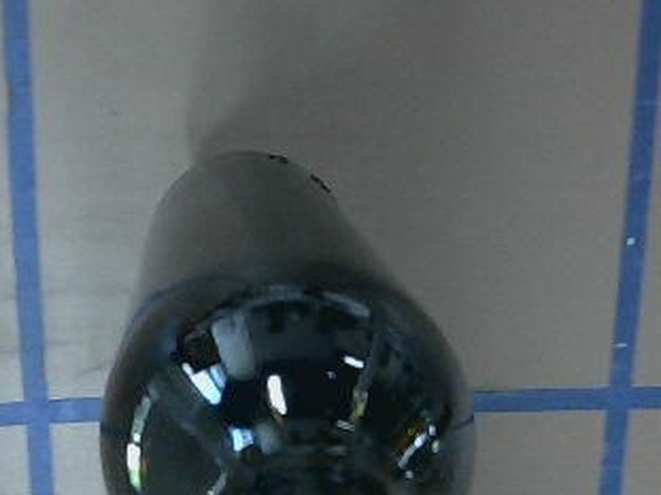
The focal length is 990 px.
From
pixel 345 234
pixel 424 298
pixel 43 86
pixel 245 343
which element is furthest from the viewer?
pixel 424 298

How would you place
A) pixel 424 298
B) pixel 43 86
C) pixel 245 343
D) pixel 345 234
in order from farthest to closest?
pixel 424 298
pixel 43 86
pixel 345 234
pixel 245 343

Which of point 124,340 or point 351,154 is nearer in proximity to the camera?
point 124,340

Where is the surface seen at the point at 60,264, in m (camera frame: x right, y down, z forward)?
(-0.104, 0.007, 0.374)

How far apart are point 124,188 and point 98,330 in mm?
58

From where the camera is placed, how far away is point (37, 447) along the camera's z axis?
1.274 feet

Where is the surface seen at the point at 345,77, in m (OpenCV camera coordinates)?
(0.005, -0.064, 0.374)

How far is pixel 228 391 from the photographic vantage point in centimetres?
16.4

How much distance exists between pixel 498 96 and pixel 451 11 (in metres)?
0.04

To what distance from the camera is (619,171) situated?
395 mm

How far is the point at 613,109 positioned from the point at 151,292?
24.8cm

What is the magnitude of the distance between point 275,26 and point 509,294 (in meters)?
0.14

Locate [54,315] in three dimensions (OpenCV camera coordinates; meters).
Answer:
(-0.108, 0.027, 0.378)

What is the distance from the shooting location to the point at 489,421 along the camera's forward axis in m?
0.41

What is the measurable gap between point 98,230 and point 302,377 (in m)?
0.23

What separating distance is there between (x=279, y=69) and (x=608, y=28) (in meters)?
0.12

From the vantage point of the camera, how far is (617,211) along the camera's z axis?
1.308 ft

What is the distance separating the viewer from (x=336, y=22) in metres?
0.37

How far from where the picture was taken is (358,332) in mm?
170

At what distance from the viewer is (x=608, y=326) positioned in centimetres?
40.9

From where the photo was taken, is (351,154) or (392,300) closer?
(392,300)

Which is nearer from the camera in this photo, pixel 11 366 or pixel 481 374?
pixel 11 366

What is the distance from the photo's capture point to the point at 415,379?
0.569 ft
